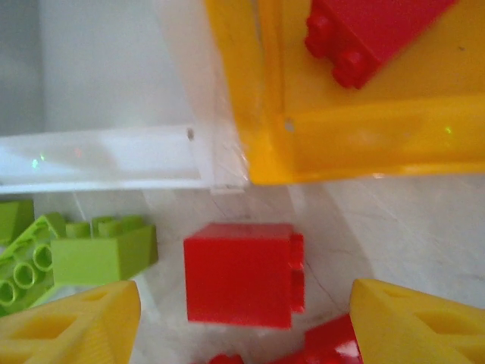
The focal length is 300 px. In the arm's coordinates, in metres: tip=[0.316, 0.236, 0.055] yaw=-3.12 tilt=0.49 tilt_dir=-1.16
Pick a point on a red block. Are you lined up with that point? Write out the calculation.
Red block: at (245, 278)
Where the gripper would land: (250, 283)
Gap right in the image ~ -0.002 m
Gap up in the image ~ 0.001 m
Image right, in the arm's axes = (cos(yaw), sin(yaw)) = (cos(-3.12), sin(-3.12)) = (-1.000, -0.022)
Image up, in the arm's axes = (-sin(yaw), cos(yaw)) = (0.022, -1.000)
Move = gap right * image right + gap up * image up = -0.002 * (-1.000, -0.022) + 0.001 * (0.022, -1.000) = (0.002, -0.001) m
Target = tip + move = (0.316, 0.236) + (0.002, -0.001) = (0.318, 0.235) m
Length of the move = sqrt(0.002**2 + (-0.001)**2) = 0.002 m
Lined up (within 0.02 m)? 0.002 < 0.02, so yes
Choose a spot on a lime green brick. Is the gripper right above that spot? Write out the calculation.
Lime green brick: at (114, 253)
Where the gripper would land: (250, 283)
Gap right in the image ~ -0.054 m
Gap up in the image ~ 0.008 m
Image right, in the arm's axes = (cos(yaw), sin(yaw)) = (cos(-3.12), sin(-3.12)) = (-1.000, -0.022)
Image up, in the arm's axes = (-sin(yaw), cos(yaw)) = (0.022, -1.000)
Move = gap right * image right + gap up * image up = -0.054 * (-1.000, -0.022) + 0.008 * (0.022, -1.000) = (0.054, -0.007) m
Target = tip + move = (0.316, 0.236) + (0.054, -0.007) = (0.370, 0.229) m
Length of the move = sqrt(0.054**2 + (-0.007)**2) = 0.054 m
Lined up (within 0.02 m)? 0.054 >= 0.02, so no
